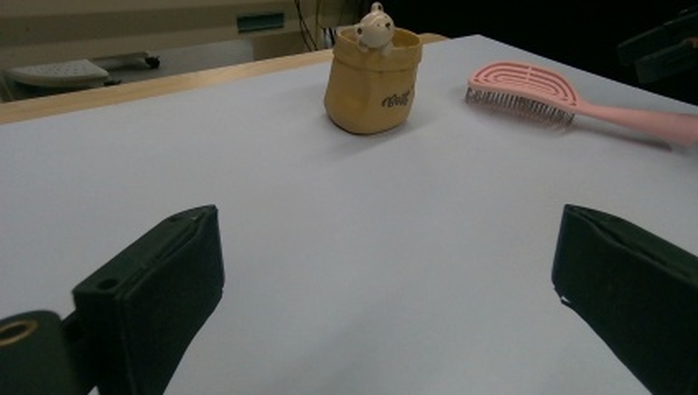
what depth is the tiny bear at (374, 23) at -> 26.4 centimetres
The surface at (122, 65) nearer to the lens than the surface at (537, 204)? Write 1 for yes and 0 for no. -> 0
Of the surface at (595, 297) and the surface at (578, 379), is the latter farther from the camera? Write 1 for yes and 0 for no. -> 1
Checking: how far is the surface at (71, 32) from the tiny bear at (374, 23)? -> 126.9 centimetres
Can you tell me which is farther away, the surface at (540, 193) or the surface at (415, 357)? -> the surface at (540, 193)
Please verify whether the lens is less than 60 centimetres from the surface at (71, 32). Write 1 for yes and 0 for no. -> 0
